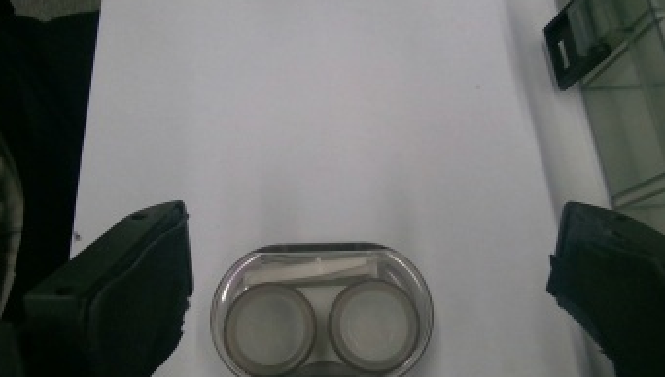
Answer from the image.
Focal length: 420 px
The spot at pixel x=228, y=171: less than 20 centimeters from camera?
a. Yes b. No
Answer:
a
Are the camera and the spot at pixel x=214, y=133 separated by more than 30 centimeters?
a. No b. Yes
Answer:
a
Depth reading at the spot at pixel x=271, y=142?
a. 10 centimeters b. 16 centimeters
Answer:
b
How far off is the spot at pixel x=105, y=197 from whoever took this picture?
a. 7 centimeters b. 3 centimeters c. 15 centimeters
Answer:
c
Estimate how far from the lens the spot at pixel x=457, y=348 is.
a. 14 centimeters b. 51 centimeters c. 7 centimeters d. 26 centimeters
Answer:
a
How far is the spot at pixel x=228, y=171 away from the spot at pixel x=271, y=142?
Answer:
2 centimeters.
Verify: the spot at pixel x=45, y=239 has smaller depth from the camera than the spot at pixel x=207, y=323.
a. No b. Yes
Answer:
a
